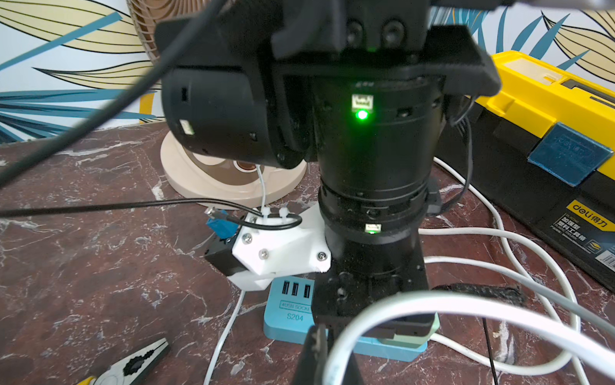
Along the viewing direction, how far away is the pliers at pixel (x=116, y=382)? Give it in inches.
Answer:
Somewhere near 8.5 in.
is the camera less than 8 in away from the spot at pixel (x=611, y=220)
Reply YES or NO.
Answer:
NO.
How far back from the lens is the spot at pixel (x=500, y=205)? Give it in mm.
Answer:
About 419 mm from the camera.
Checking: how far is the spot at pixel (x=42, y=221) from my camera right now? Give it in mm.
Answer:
About 319 mm from the camera.
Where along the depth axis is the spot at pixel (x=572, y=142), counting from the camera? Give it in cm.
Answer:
About 30.5 cm from the camera.
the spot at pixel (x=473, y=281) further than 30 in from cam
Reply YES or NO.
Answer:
NO.
